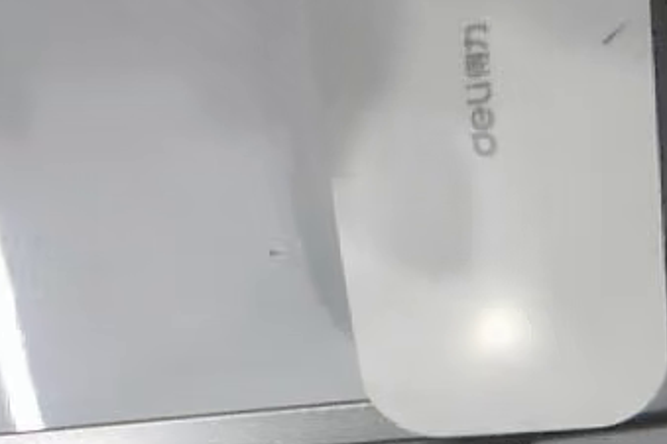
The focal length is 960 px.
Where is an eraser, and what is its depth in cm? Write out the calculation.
Position in the image: (506, 217)
Endpoints: (331, 184), (659, 170)
Apparent size = sqrt((659 - 331)**2 + (184 - 170)**2) = 328 px
True size ~ 6.0 cm
Depth = focal length * true size / apparent size = 960 * 6.0 / 328 = 17.6 cm
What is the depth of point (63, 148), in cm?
21.9
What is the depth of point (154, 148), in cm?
21.6
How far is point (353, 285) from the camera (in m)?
0.19
